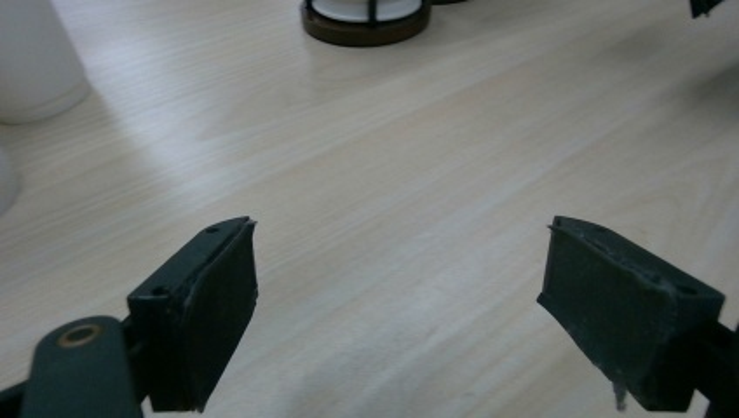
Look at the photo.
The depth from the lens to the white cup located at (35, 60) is 8 inches.
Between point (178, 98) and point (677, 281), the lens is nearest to point (677, 281).
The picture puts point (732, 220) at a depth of 7 inches.
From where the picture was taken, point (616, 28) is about 12 inches away.
